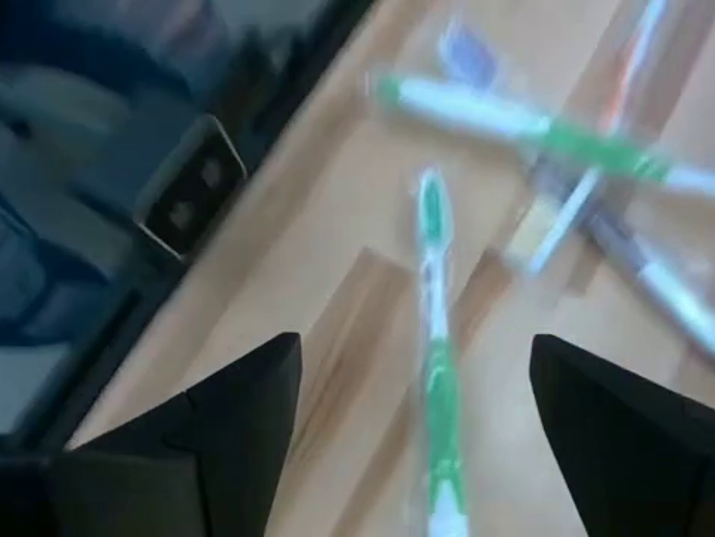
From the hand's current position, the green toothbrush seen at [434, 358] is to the right.
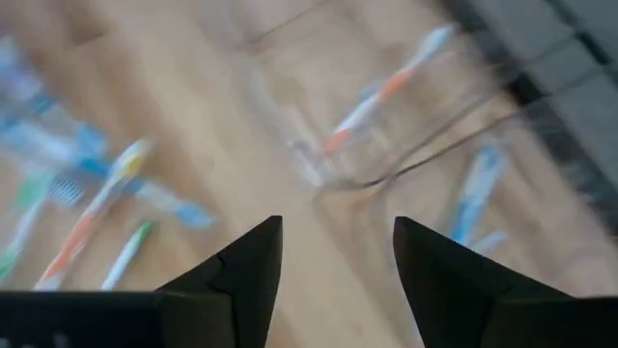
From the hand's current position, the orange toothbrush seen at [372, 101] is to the right.
